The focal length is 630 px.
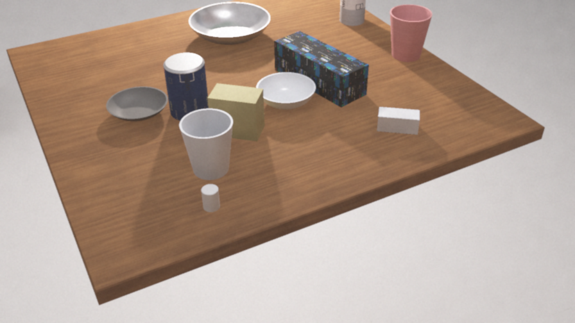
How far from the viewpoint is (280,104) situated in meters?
1.17

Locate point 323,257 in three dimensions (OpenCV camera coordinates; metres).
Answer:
(0.127, 0.338, 2.191)

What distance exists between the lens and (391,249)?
87.41 inches

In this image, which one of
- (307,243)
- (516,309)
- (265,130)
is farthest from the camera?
(307,243)

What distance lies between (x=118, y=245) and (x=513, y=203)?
186.1cm

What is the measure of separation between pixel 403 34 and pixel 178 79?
49.2 centimetres

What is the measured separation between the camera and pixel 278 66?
1311 mm

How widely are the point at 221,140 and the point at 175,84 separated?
0.20m

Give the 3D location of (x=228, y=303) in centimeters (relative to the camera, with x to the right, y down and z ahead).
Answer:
(-19.3, 46.1, 203.5)

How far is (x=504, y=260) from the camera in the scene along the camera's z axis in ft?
7.13

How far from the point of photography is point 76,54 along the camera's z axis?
4.573ft

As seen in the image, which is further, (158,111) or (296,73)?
(296,73)

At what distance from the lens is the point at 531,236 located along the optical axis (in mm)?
2264

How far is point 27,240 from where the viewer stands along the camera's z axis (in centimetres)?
227.7

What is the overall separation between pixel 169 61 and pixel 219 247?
39.2 cm

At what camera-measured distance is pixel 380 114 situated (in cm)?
112.8

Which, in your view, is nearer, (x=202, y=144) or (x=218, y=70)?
(x=202, y=144)
